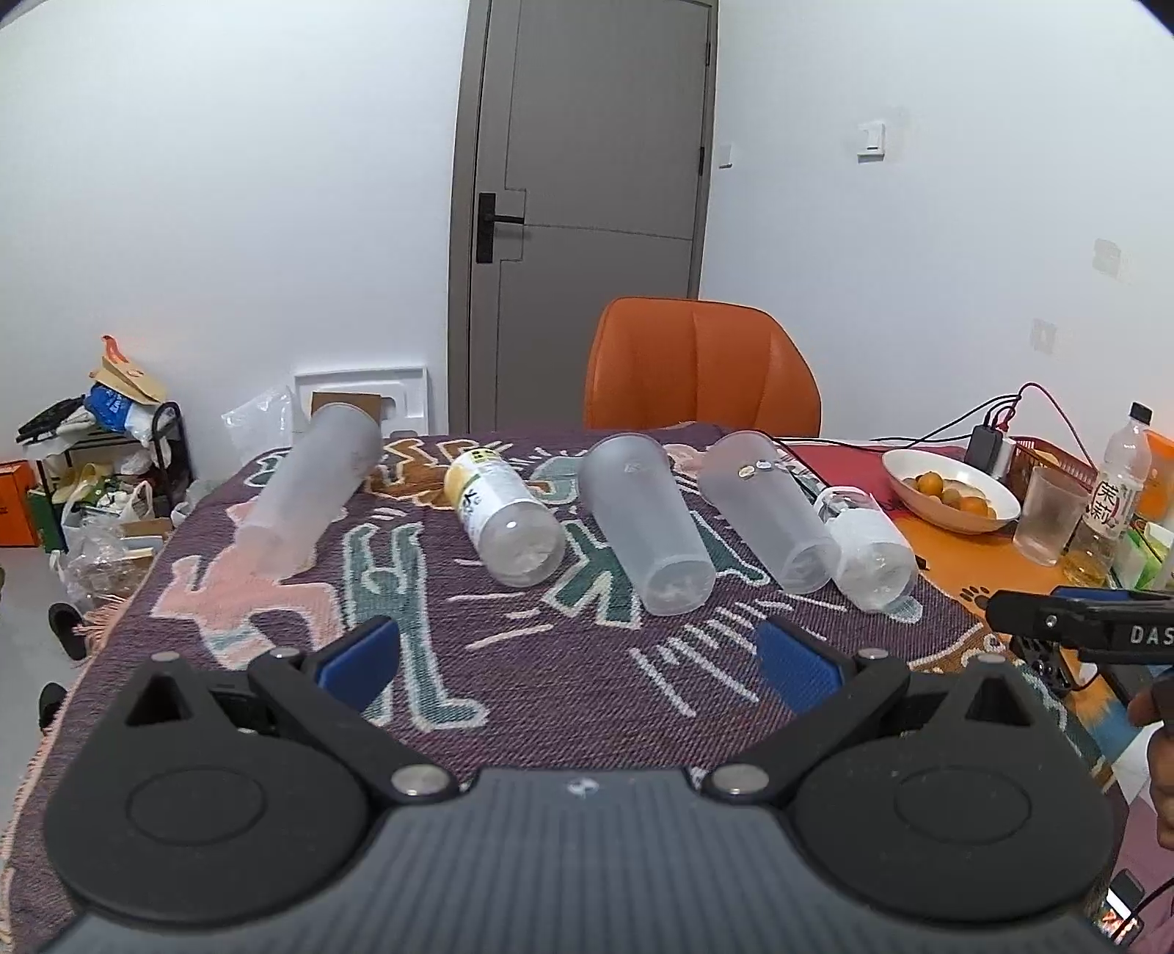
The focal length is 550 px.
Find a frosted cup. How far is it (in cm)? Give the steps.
Position in the image: (645, 530)
Opposite edges: (607, 542), (688, 508)
Apparent size = sqrt((688 - 607)^2 + (542 - 508)^2) = 88 px
Actual size ≈ 6.5 cm
Depth = focal length * actual size / apparent size = 550 * 6.5 / 88 = 40.6 cm
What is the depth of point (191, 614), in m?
0.303
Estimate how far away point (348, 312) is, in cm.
153.0
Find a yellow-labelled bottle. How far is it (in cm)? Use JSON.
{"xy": [503, 516], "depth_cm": 36.6}
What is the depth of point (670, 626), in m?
0.354
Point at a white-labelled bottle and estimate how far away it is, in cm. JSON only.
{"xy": [868, 552], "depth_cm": 36.0}
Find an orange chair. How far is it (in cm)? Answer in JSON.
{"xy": [701, 364], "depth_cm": 94.7}
